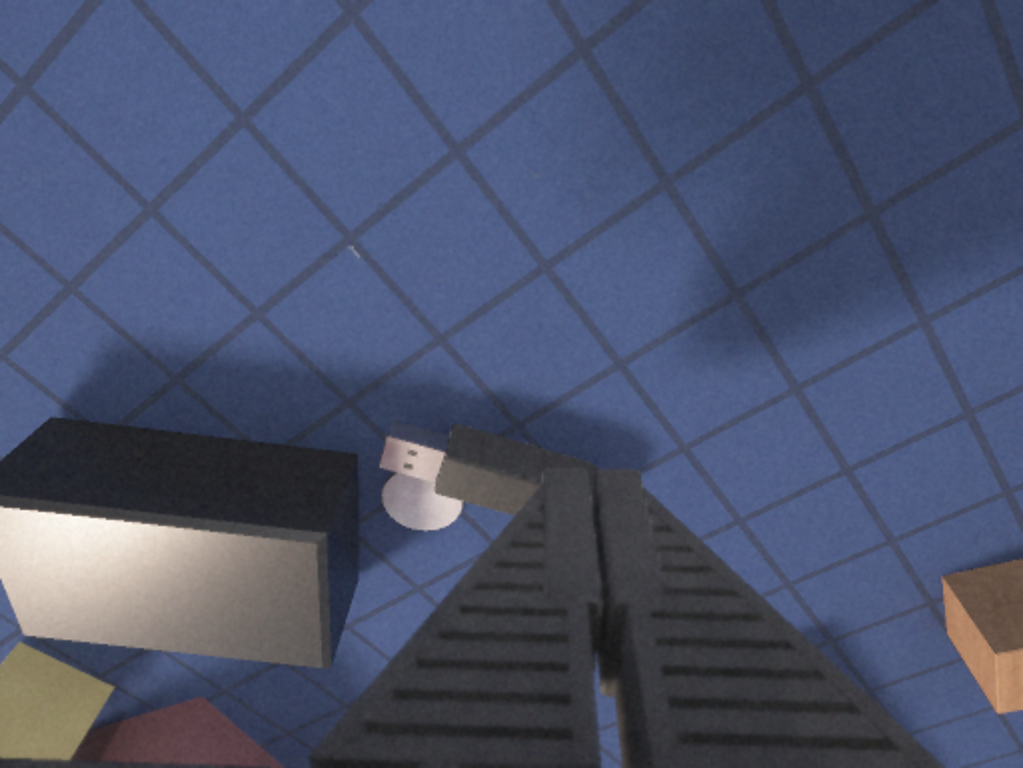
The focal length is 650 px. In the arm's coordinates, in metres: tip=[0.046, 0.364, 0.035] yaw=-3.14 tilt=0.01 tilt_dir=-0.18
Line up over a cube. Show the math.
Cube: pixel (990, 629)
Spot straight below the gripper: (578, 411)
Gap right in the image ≈ 0.088 m
Gap up in the image ≈ -0.043 m
Image right, in the arm's axes = (cos(yaw), sin(yaw)) = (cos(-3.14), sin(-3.14)) = (-1.000, -0.002)
Image up, in the arm's axes = (-sin(yaw), cos(yaw)) = (0.002, -1.000)
Move = gap right · image right + gap up · image up = 0.088 · (-1.000, -0.002) + (-0.043) · (0.002, -1.000) = (-0.088, 0.043) m
Goal = tip + move = (0.046, 0.364) + (-0.088, 0.043) = (-0.042, 0.407) m
Length of the move = √((-0.088)² + 0.043²) = 0.098 m
Lined up before moving (within 0.02 m)? 0.098 ≥ 0.02, so no
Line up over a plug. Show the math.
Plug: pixel (474, 465)
Spot straight below the gripper: (578, 411)
Gap right in the image ≈ -0.021 m
Gap up in the image ≈ -0.006 m
Image right, in the arm's axes = (cos(yaw), sin(yaw)) = (cos(-3.14), sin(-3.14)) = (-1.000, -0.002)
Image up, in the arm's axes = (-sin(yaw), cos(yaw)) = (0.002, -1.000)
Move = gap right · image right + gap up · image up = -0.021 · (-1.000, -0.002) + (-0.006) · (0.002, -1.000) = (0.021, 0.006) m
Goal = tip + move = (0.046, 0.364) + (0.021, 0.006) = (0.067, 0.370) m
Length of the move = √(0.021² + 0.006²) = 0.022 m
Lined up before moving (within 0.02 m)? 0.022 ≥ 0.02, so no
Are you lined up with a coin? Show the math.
Coin: pixel (418, 503)
Spot straight below the gripper: (578, 411)
Gap right in the image ≈ -0.035 m
Gap up in the image ≈ -0.024 m
Image right, in the arm's axes = (cos(yaw), sin(yaw)) = (cos(-3.14), sin(-3.14)) = (-1.000, -0.002)
Image up, in the arm's axes = (-sin(yaw), cos(yaw)) = (0.002, -1.000)
Move = gap right · image right + gap up · image up = -0.035 · (-1.000, -0.002) + (-0.024) · (0.002, -1.000) = (0.035, 0.024) m
Goal = tip + move = (0.046, 0.364) + (0.035, 0.024) = (0.081, 0.388) m
Length of the move = √(0.035² + 0.024²) = 0.042 m
Lined up (within 0.02 m)? 0.042 ≥ 0.02, so no
